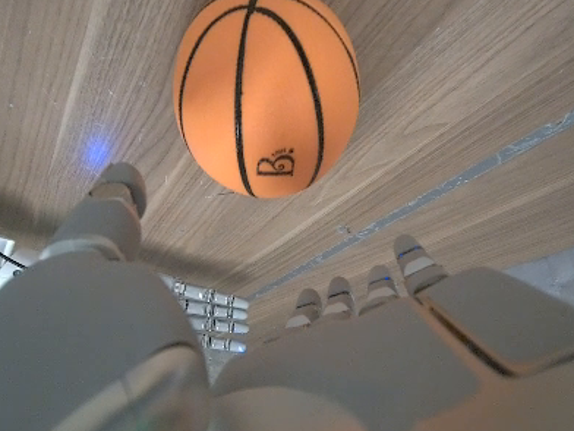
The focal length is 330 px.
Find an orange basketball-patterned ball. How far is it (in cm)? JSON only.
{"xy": [265, 85], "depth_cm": 15.9}
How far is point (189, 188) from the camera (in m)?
0.375
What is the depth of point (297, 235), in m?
0.453
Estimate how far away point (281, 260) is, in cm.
51.4
